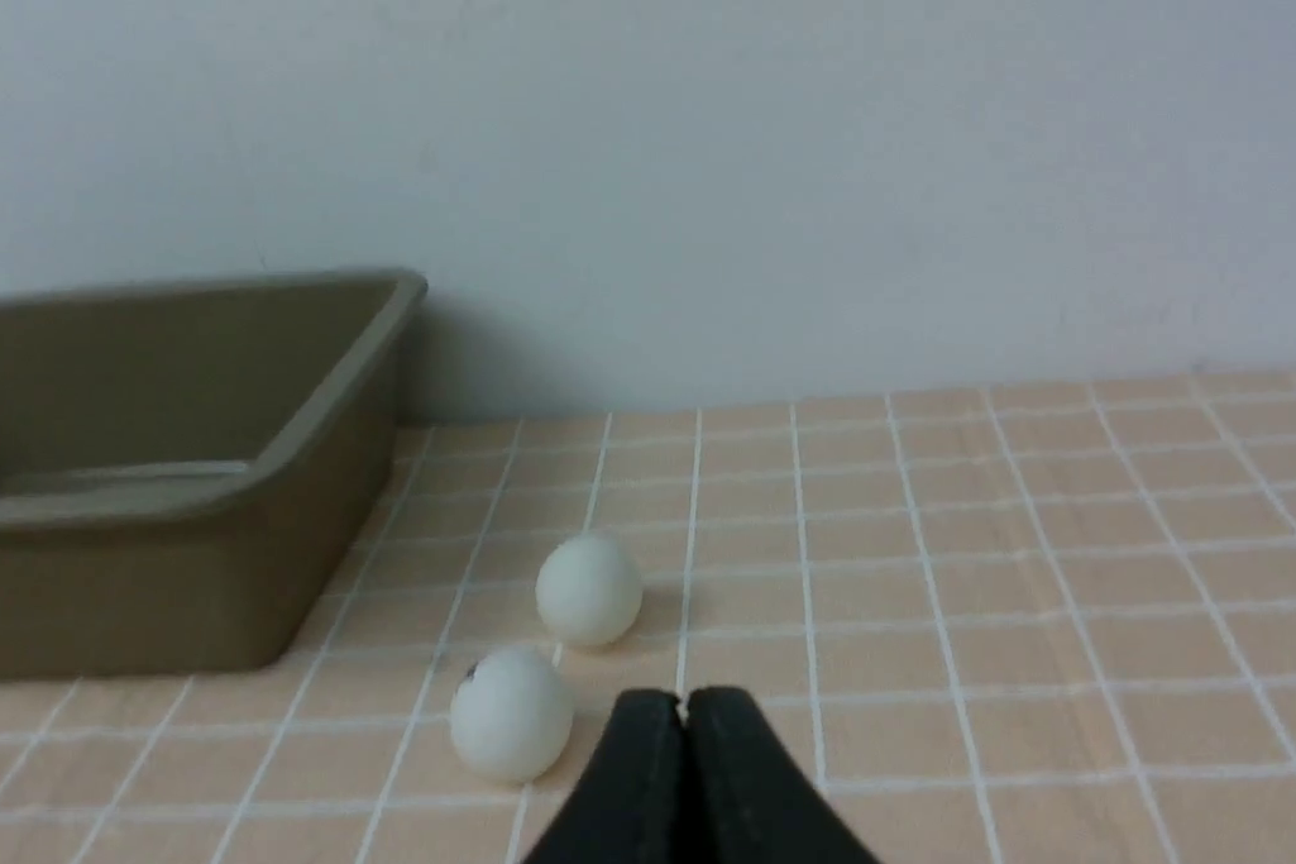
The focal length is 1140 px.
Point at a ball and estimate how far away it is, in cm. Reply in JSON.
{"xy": [511, 719], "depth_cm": 36.0}
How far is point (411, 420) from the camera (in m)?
0.64
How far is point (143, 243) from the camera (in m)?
0.60
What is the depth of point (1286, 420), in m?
0.53
